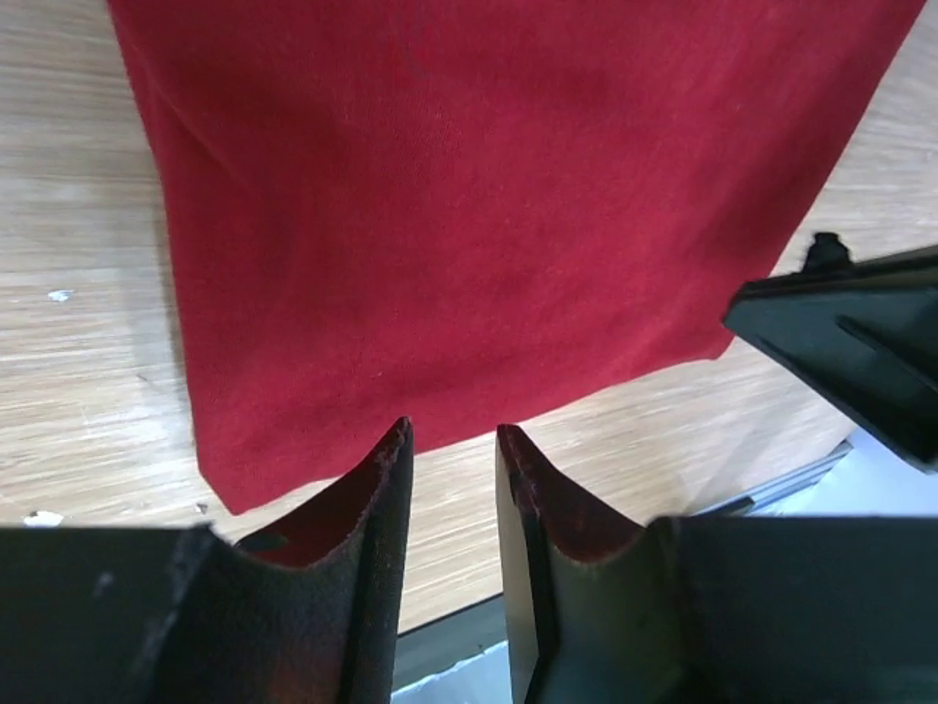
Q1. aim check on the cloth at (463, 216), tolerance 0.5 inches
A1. No.

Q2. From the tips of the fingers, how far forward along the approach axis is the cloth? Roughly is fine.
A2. Around 2 inches.

